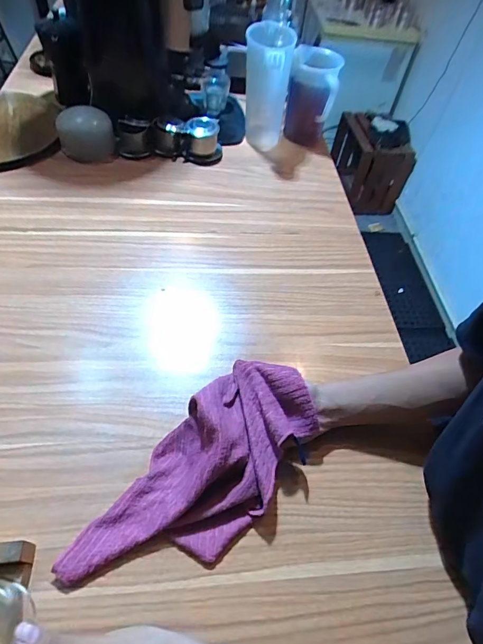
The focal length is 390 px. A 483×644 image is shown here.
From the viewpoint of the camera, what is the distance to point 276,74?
77.3cm

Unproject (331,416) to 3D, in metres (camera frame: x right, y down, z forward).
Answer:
(0.113, 0.119, 0.486)

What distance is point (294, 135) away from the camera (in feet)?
3.107

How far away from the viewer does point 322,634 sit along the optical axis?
0.386m

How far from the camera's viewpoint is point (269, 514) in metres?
0.445

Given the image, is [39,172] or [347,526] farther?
[39,172]

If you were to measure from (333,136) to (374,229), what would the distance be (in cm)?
64.4

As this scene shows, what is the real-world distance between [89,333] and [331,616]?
461 mm

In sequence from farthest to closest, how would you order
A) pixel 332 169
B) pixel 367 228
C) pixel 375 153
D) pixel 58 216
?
1. pixel 367 228
2. pixel 375 153
3. pixel 332 169
4. pixel 58 216

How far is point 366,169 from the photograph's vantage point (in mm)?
2296

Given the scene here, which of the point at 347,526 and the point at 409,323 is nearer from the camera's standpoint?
the point at 347,526

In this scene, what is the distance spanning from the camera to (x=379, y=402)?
479 mm

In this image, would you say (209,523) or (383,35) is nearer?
(209,523)

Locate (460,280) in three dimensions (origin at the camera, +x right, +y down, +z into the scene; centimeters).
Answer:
(117.2, -22.2, 206.8)

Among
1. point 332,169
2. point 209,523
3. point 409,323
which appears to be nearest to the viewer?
point 209,523

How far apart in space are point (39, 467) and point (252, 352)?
1.013ft

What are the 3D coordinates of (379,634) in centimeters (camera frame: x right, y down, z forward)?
(13.9, 31.6, 39.1)

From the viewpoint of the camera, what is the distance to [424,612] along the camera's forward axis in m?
0.404

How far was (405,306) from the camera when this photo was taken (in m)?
2.122

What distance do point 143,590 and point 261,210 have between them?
0.648 m

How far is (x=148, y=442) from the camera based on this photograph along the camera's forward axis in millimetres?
485

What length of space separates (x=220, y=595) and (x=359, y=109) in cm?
265.2

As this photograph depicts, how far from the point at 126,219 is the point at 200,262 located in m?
0.178
